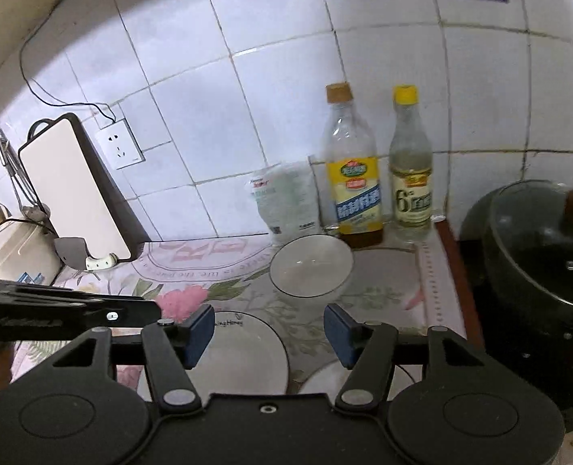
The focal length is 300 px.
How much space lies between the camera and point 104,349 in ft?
0.229

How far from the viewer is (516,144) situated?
377mm

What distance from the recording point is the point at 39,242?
2.029 feet

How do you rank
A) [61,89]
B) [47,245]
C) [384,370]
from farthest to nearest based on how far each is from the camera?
1. [47,245]
2. [61,89]
3. [384,370]

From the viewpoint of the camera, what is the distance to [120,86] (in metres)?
0.422

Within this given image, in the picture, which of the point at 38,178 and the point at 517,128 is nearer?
the point at 517,128

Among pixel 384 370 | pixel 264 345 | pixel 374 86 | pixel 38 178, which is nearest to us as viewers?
pixel 384 370

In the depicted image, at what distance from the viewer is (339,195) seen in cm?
43.5

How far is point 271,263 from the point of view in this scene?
426 mm

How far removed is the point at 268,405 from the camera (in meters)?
0.056

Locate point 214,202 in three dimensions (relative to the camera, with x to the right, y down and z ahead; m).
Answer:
(-0.136, -0.057, 0.563)

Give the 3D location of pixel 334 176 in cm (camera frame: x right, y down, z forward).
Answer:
(6.7, -7.9, 41.8)

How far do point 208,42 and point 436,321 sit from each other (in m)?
0.498

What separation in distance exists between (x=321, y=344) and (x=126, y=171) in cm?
48.6

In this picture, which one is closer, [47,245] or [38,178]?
[38,178]

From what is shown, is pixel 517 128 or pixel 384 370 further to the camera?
pixel 517 128

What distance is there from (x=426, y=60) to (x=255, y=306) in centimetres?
43.9

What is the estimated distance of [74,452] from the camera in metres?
0.031

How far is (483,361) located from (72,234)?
2.698 feet

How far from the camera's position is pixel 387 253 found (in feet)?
1.526

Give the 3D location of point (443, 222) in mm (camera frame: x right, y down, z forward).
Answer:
(275, -19, 483)

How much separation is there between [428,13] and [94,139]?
616mm

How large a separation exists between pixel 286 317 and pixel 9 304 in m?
0.363
